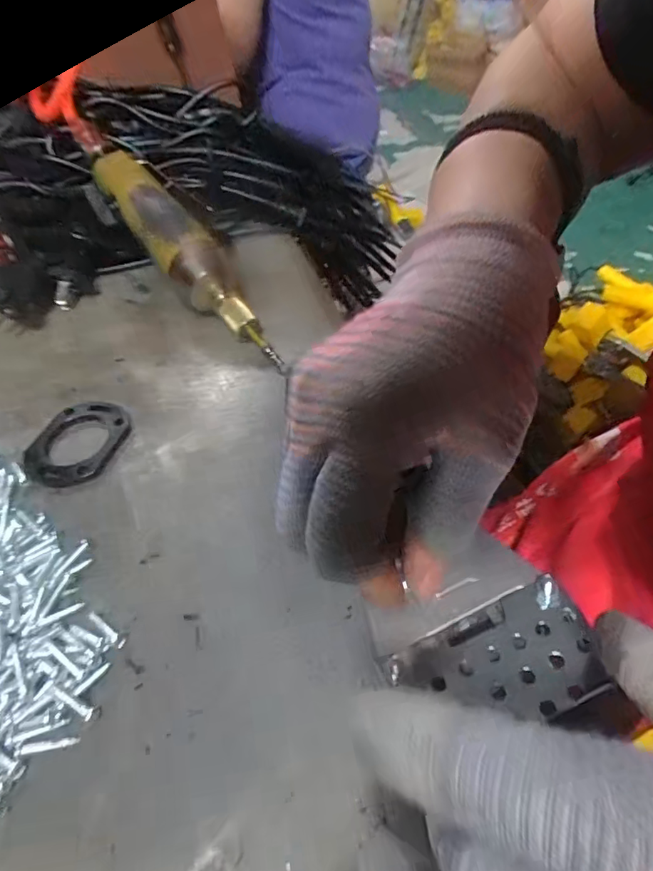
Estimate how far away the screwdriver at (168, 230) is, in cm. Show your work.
Opposite edges: (76, 127), (285, 368)
Actual size across the view ≈ 21.4 cm
Size in the image = √((285 - 76)² + (368 - 127)²) = 319 px
Focal length ≈ 530 px
Depth = focal length × actual size / size in the image = 530 × 21.4 / 319 = 35.6 cm
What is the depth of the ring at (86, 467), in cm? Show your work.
Opposite edges: (114, 404), (43, 486)
Actual size across the view ≈ 6.1 cm
Size in the image = √((114 - 43)² + (486 - 404)²) = 108 px
Depth = focal length × actual size / size in the image = 530 × 6.1 / 108 = 29.9 cm
